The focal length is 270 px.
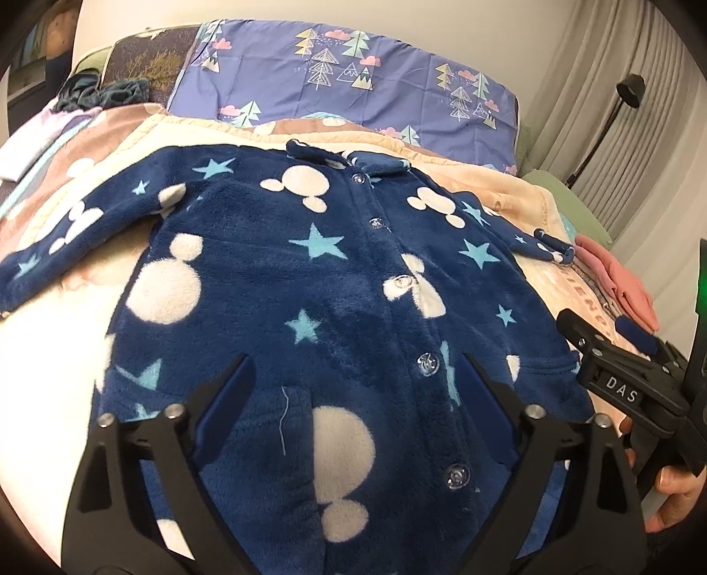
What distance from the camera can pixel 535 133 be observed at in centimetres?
115.6

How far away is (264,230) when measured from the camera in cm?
23.8

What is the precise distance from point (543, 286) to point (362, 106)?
880 mm

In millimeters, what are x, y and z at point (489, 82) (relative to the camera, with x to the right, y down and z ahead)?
(648, -944, 906)

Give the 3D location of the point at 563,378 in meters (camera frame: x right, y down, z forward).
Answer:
(0.211, 0.097, 0.199)

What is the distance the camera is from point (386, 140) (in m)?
0.609

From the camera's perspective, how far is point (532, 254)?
37.8 cm

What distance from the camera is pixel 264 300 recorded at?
0.630 ft

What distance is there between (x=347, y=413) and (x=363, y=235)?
0.597ft

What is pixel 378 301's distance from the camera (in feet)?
0.736

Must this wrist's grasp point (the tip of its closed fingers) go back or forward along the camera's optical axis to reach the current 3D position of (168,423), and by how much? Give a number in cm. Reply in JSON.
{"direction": "back", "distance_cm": 7.1}

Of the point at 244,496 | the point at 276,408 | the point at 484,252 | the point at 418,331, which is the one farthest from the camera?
the point at 484,252

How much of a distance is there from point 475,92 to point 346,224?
1153 mm

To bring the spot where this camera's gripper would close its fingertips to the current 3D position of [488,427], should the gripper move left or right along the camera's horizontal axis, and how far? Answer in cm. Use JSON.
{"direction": "right", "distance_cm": 4.9}

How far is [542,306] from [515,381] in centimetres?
11.8

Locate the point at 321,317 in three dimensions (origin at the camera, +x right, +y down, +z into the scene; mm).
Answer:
(-24, 26, 199)

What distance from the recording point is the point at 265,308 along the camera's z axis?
0.188 metres

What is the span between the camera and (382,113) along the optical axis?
34.79 inches

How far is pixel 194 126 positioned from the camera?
0.495 m

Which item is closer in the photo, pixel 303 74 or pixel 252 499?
pixel 252 499

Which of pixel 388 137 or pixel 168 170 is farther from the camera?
pixel 388 137

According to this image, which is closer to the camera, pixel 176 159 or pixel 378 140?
pixel 176 159

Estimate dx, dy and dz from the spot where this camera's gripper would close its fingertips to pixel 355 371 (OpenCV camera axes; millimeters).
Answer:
(1, 26, 47)

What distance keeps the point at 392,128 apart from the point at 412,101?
0.162m

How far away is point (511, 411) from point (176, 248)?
242mm

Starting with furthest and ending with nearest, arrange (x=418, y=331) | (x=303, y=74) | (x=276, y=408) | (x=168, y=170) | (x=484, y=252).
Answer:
(x=303, y=74) → (x=484, y=252) → (x=168, y=170) → (x=418, y=331) → (x=276, y=408)

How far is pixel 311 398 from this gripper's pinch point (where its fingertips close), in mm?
51
